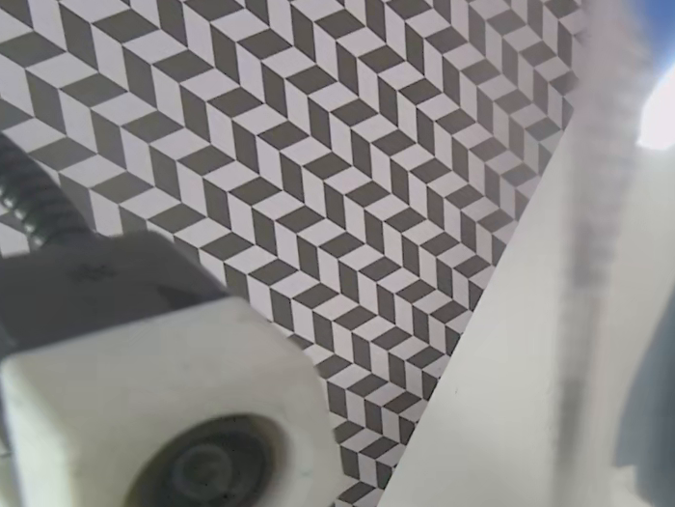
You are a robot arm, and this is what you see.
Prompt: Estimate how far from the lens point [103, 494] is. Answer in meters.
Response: 0.084 m.

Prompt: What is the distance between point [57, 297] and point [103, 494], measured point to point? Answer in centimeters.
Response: 2.9 cm.

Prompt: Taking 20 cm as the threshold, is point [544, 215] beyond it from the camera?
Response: Yes.

